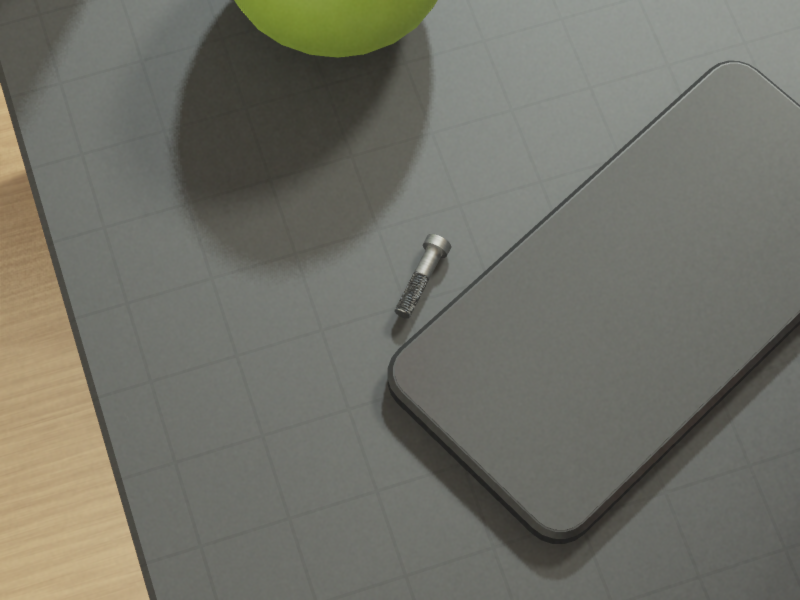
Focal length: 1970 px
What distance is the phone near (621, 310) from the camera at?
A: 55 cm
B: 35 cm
A: 55 cm
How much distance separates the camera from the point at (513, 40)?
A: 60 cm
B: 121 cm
A: 60 cm
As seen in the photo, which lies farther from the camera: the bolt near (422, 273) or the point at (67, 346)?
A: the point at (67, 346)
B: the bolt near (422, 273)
A: the point at (67, 346)
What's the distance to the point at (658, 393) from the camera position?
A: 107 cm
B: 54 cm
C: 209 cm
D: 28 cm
B: 54 cm
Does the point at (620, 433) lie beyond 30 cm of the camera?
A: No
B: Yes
B: Yes
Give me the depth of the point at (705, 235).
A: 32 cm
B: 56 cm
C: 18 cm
B: 56 cm
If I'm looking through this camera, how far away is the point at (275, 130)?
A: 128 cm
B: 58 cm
B: 58 cm
